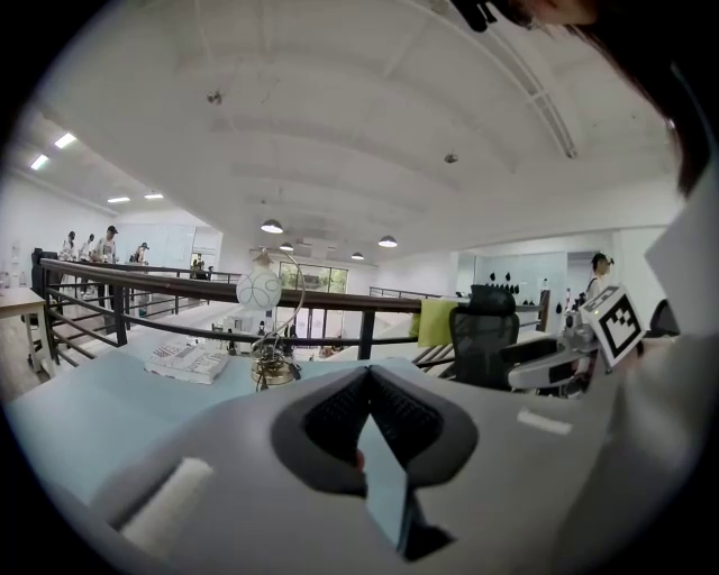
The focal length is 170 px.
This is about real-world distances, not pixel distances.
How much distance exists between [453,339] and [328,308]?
66.6 cm

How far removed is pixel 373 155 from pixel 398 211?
1.939 m

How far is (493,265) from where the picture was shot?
4216 millimetres

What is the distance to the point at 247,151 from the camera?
2403 millimetres

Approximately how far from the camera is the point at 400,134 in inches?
88.14

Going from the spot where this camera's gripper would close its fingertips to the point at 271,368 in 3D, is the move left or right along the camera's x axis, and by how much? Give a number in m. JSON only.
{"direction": "left", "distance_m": 0.284}

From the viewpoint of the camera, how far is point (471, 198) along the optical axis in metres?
3.251

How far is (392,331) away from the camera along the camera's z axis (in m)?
2.504

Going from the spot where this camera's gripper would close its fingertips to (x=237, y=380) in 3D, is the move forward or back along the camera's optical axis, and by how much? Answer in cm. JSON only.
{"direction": "forward", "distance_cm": 27.7}

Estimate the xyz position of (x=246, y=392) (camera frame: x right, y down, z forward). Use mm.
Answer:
(-302, 281, 350)

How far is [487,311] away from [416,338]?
1.439 ft

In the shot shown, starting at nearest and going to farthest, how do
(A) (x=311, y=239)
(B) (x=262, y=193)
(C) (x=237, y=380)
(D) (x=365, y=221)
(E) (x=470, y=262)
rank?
1. (C) (x=237, y=380)
2. (B) (x=262, y=193)
3. (E) (x=470, y=262)
4. (D) (x=365, y=221)
5. (A) (x=311, y=239)

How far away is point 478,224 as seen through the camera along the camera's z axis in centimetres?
317.0

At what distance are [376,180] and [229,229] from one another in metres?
4.218

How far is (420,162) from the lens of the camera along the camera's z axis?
109.37 inches

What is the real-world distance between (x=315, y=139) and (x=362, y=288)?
505.6 centimetres

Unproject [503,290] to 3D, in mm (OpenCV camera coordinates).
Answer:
(853, 27, 840)

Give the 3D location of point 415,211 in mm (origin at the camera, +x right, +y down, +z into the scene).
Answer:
(1495, -2081, 4394)

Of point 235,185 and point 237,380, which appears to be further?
point 235,185

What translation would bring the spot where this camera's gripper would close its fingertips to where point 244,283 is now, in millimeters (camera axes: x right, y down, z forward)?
(-317, -59, 284)

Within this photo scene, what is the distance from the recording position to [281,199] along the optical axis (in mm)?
4017

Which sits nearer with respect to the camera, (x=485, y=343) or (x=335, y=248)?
(x=485, y=343)

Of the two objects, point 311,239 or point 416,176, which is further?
point 311,239

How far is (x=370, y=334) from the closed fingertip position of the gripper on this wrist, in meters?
0.738

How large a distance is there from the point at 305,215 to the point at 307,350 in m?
3.917

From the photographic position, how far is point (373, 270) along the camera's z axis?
6675mm

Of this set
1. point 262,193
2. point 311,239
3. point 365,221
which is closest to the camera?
point 262,193
